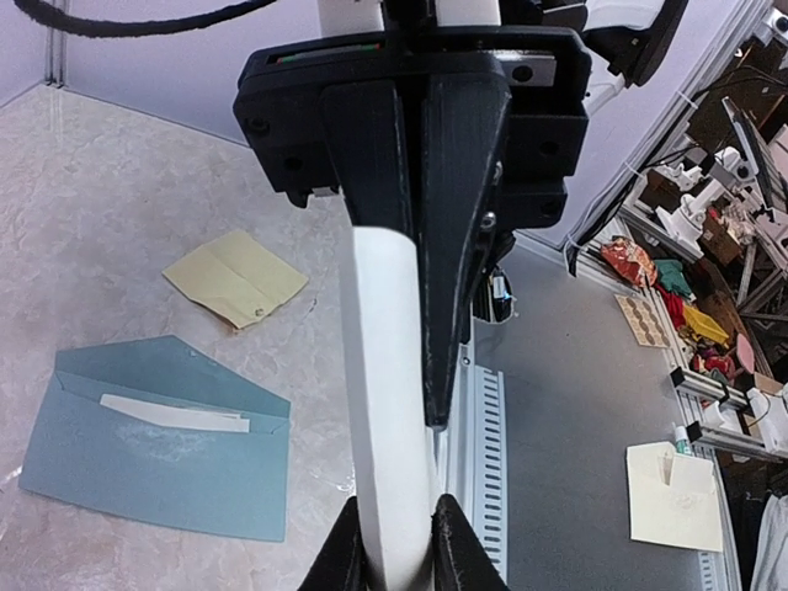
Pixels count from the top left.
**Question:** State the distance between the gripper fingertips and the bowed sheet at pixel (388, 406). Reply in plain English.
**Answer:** The Euclidean distance from the gripper fingertips to the bowed sheet at pixel (388, 406) is 39 millimeters.

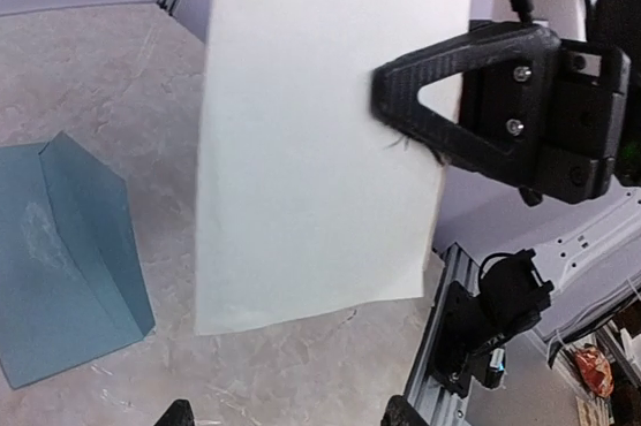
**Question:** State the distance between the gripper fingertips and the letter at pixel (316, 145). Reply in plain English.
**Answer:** The Euclidean distance from the gripper fingertips to the letter at pixel (316, 145) is 72 millimeters.

